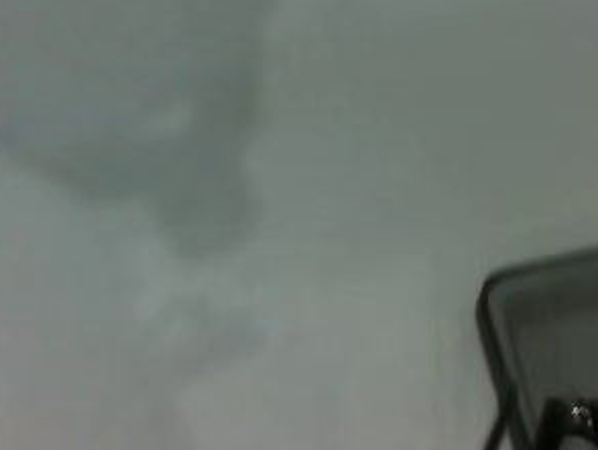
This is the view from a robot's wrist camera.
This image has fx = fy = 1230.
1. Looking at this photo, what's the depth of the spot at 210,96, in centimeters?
34.2
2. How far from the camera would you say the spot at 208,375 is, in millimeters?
315
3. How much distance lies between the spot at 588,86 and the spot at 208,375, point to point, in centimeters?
13.7
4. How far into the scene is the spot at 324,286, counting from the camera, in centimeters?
32.5
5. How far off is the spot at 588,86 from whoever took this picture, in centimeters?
35.1
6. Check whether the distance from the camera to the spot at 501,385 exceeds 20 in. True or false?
false
